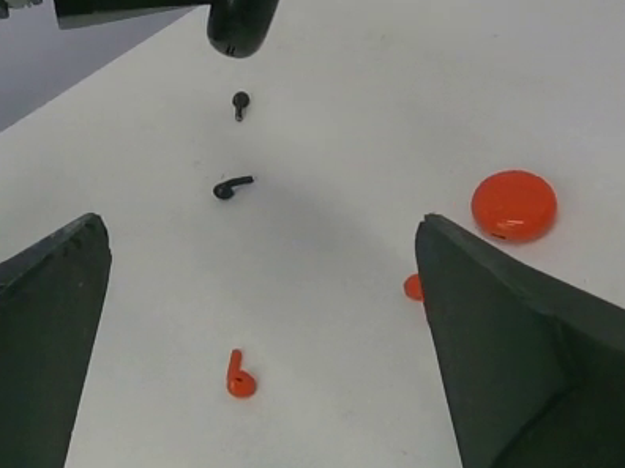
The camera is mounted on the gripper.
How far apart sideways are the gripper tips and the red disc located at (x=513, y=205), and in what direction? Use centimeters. 14.8 cm right
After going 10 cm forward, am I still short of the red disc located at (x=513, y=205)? yes
